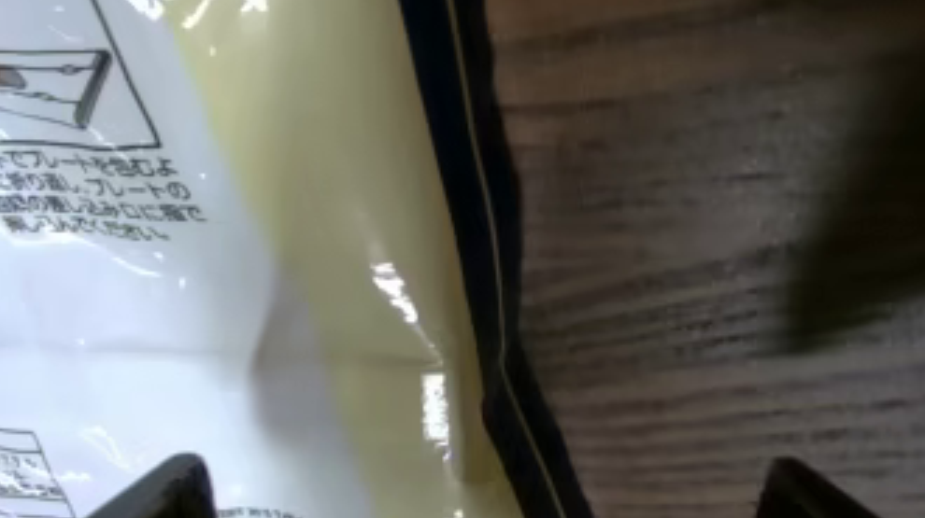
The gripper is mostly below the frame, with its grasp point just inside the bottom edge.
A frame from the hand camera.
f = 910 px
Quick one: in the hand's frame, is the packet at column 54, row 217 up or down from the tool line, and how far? up: 2.5 cm
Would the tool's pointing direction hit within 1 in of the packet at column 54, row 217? no
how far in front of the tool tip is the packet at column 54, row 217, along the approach 1.7 cm
